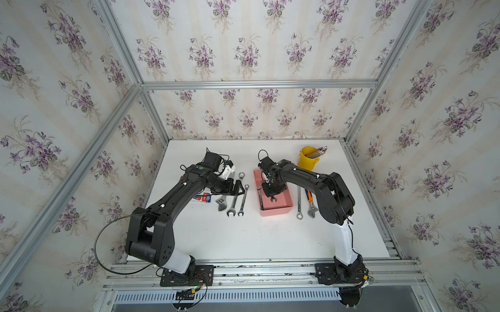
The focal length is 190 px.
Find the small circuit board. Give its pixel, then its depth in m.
(188, 294), 0.722 m
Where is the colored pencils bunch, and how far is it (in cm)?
(318, 152), 96.3 cm
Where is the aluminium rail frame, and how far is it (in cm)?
(236, 281), 73.4 cm
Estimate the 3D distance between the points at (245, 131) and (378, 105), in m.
0.750
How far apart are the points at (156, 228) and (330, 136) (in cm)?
116.9
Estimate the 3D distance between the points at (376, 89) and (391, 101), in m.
0.104
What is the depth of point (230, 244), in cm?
96.8
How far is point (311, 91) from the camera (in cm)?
103.5
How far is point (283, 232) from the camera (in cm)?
86.8
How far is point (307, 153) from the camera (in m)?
1.053
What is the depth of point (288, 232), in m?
0.868
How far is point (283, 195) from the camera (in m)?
0.972
